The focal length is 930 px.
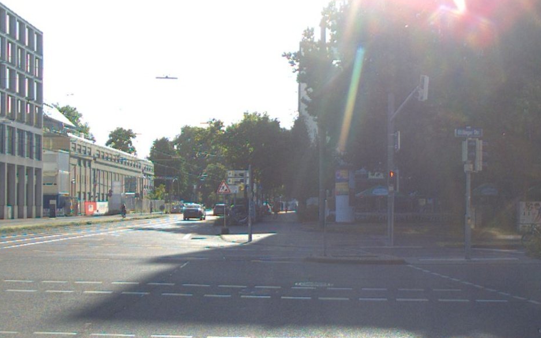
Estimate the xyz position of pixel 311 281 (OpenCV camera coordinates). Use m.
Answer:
(0.86, 2.24, 19.37)

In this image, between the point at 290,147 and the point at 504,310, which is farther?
the point at 290,147

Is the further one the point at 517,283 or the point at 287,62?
the point at 287,62

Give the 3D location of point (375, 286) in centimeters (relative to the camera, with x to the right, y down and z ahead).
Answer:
(208, 223, 1838)

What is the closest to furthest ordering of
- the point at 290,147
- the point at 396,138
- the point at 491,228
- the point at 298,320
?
the point at 298,320
the point at 396,138
the point at 491,228
the point at 290,147

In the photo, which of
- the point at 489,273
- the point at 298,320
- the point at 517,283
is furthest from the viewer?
the point at 489,273

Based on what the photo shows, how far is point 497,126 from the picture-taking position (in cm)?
4266

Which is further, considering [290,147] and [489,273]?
[290,147]

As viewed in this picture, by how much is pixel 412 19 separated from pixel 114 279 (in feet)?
98.9

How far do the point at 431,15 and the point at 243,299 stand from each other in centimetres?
3084

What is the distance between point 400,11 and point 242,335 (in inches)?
1451

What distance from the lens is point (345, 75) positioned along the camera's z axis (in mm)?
51241

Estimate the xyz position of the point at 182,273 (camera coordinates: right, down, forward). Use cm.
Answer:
(-197, 221, 2081)

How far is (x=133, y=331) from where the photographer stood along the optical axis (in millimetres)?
11630

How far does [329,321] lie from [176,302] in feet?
10.6

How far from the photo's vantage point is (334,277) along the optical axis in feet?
66.7

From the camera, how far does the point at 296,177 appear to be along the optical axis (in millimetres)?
72735

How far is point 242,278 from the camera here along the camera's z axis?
19729 millimetres

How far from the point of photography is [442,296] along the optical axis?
54.3 ft

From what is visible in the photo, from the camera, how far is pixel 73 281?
18575 mm

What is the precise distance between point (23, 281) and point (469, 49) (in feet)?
107

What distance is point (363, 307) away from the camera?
48.3ft

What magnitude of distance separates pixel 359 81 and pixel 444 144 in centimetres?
543
